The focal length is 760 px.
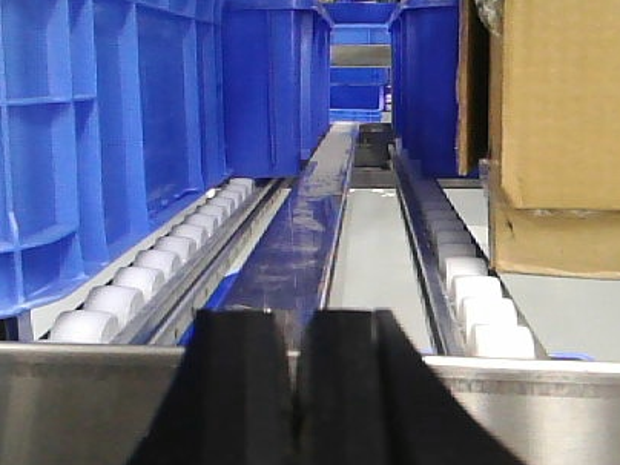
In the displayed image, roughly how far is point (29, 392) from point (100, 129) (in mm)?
167

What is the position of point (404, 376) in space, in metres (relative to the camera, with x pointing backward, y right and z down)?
(-0.096, 0.012, 0.018)

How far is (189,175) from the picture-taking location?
53.4 cm

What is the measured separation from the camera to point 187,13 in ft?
1.71

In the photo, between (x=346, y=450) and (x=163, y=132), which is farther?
(x=163, y=132)

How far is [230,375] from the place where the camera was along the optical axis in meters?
0.10

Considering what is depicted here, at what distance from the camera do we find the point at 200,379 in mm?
95

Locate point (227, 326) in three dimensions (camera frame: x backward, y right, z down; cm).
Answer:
(-10.8, -1.2, 1.3)

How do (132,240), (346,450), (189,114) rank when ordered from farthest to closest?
(189,114) → (132,240) → (346,450)

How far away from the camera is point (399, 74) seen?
0.83m

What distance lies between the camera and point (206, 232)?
20.01 inches

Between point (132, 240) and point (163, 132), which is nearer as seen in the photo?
point (132, 240)

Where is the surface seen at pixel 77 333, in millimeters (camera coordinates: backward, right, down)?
(-323, -98, 42)

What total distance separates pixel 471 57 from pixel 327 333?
12.11 inches

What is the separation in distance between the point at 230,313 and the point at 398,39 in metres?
0.72

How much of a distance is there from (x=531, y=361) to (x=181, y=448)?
0.16 metres

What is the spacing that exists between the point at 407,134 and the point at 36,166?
53.2 cm

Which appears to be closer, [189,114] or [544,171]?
[544,171]

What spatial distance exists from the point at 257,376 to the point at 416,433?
0.071 feet

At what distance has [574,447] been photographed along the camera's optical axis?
0.724 feet

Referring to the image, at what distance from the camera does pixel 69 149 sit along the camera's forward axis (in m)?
0.31

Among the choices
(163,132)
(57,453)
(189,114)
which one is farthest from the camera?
(189,114)

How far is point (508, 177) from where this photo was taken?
36.7cm
